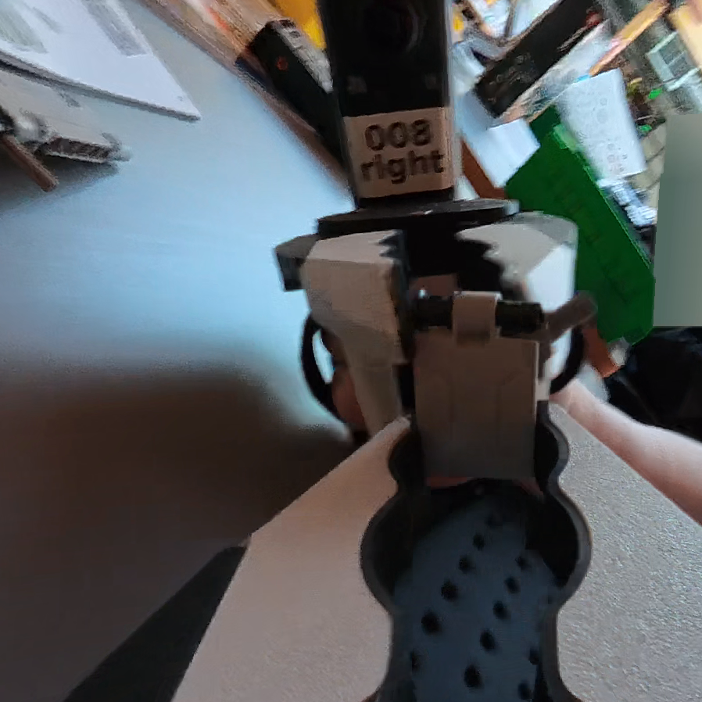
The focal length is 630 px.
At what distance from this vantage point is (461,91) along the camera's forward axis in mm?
1191

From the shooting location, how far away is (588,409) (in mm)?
336

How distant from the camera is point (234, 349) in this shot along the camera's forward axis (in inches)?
10.08

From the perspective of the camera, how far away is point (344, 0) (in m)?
0.234

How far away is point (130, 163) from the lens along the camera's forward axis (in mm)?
287

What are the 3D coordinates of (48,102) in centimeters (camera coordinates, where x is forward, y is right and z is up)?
(24.4, -8.8, 7.1)

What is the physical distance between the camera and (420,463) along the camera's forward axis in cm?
12.8

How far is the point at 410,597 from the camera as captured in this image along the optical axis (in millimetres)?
196

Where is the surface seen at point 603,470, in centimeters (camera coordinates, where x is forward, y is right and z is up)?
(10.1, 4.5, -2.1)

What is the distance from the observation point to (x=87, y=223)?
24.4 cm

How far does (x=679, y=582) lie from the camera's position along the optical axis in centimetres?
7.4
